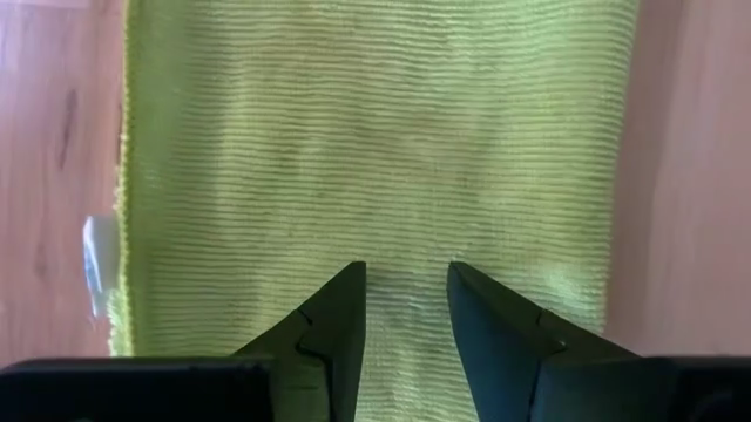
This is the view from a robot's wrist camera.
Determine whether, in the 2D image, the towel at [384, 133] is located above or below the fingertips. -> above
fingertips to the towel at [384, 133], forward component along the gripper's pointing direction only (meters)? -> about 0.015 meters
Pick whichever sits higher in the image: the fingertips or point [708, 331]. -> the fingertips
